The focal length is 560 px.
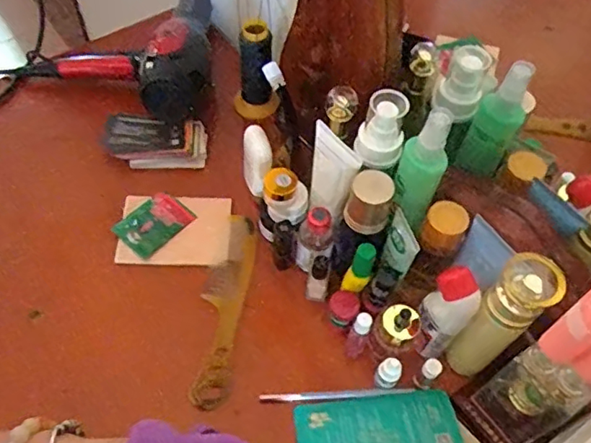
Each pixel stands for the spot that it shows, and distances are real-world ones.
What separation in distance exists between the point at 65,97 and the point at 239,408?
18.63 inches

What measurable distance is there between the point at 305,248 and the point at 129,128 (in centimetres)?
26.5

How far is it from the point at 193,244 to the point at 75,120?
277 mm

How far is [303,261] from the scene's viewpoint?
0.584 meters

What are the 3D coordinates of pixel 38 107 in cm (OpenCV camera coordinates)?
(-34.2, -15.1, 73.7)

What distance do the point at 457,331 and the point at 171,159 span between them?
0.381 metres

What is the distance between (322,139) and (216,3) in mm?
375

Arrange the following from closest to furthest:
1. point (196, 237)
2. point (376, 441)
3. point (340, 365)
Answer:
point (376, 441) < point (340, 365) < point (196, 237)

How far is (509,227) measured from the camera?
530 millimetres

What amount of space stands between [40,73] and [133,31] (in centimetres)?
15.3

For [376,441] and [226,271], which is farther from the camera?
[226,271]

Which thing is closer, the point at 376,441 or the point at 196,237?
the point at 376,441

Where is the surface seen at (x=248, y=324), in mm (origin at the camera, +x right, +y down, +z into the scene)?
(-49, 106, 580)

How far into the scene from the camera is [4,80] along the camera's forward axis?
0.737 meters

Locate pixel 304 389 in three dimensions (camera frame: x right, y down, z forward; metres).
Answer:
(0.008, 0.163, 0.547)

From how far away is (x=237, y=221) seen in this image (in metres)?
0.625

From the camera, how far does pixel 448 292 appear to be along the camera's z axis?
472 millimetres

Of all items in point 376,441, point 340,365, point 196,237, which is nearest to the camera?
point 376,441

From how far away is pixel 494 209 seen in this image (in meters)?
0.527

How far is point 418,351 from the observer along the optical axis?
21.27 inches

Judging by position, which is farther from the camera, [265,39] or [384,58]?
[265,39]

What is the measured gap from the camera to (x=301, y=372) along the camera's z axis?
55.6 centimetres

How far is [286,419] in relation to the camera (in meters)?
0.525
